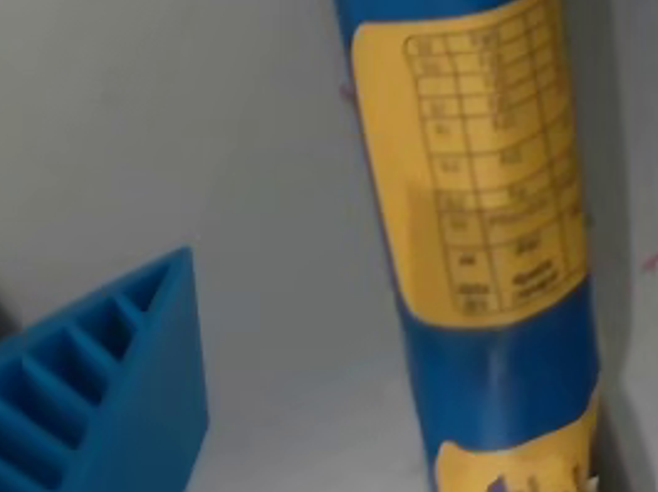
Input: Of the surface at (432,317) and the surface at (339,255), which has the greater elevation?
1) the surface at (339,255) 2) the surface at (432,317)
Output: 2
